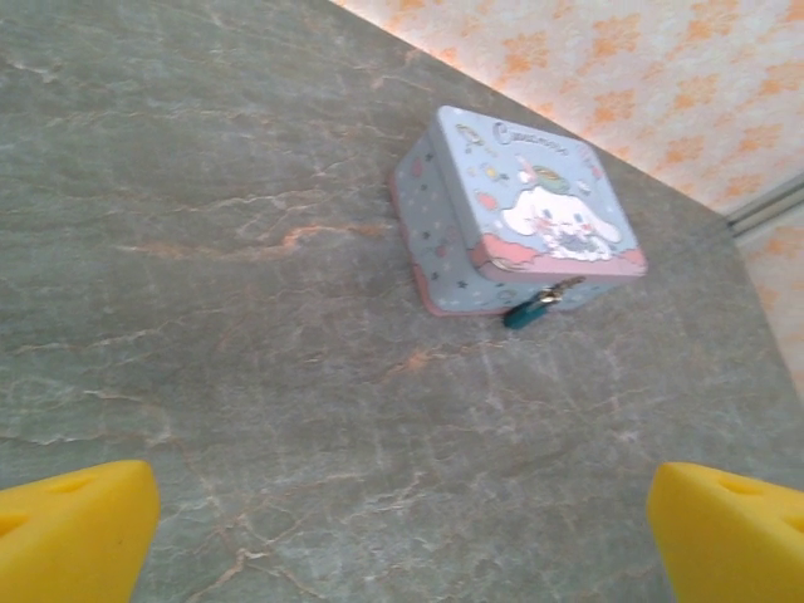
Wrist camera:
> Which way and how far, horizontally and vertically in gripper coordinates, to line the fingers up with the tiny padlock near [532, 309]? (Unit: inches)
Right by 3.8 inches / down by 3.6 inches
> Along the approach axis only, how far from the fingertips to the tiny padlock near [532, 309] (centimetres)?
25.9 centimetres
